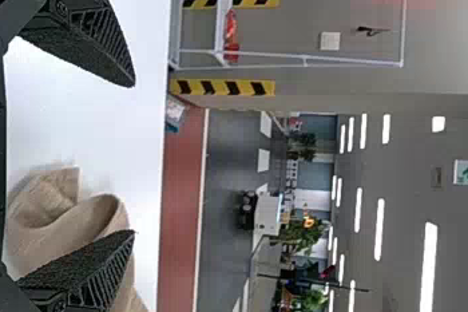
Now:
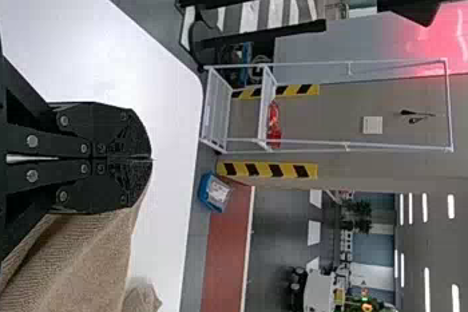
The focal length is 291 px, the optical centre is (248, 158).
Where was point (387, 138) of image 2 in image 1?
[344, 53]
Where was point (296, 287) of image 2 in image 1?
[247, 208]
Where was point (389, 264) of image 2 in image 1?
[328, 188]
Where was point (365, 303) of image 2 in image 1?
[307, 219]
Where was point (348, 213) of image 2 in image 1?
[294, 144]
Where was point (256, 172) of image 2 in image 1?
[211, 89]
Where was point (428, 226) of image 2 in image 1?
[364, 152]
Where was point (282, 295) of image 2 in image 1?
[235, 216]
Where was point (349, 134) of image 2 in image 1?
[307, 49]
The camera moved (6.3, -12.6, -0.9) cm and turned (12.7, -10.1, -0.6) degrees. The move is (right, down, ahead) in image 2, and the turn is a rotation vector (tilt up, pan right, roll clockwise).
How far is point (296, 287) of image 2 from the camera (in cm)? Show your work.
Same point in image 1: (247, 208)
Lens distortion: small
With the camera's turn undone = (247, 208) rotated by (-12.7, 10.1, 0.6) degrees = (300, 280)
Disparity in y = 280 - 287 = -7 px, too small to triangulate
Depth by eye ~ 465.3 cm
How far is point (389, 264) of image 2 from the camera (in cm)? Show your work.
Same point in image 1: (328, 188)
Lens distortion: small
With the camera's turn undone = (328, 188) rotated by (-12.7, 10.1, 0.6) degrees = (392, 262)
Disparity in x = 392 - 389 = 3 px, too small to triangulate
Depth by eye ~ 1293.9 cm
